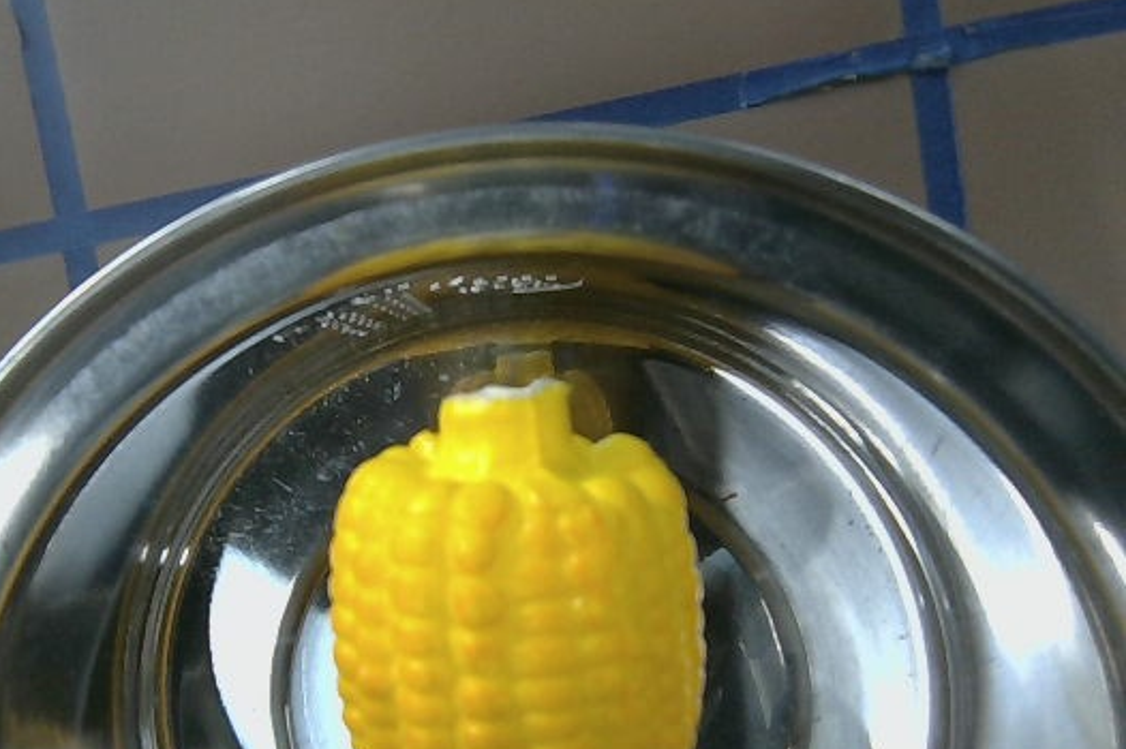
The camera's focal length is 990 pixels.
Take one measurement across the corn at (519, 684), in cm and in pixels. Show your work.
True size ≈ 5.1 cm
Endpoints: (338, 695), (704, 673)
Size in the image = √((704 − 338)² + (695 − 673)²) = 367 px
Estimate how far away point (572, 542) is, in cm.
12.3
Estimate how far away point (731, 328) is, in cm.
18.1
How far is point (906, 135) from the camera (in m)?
0.269
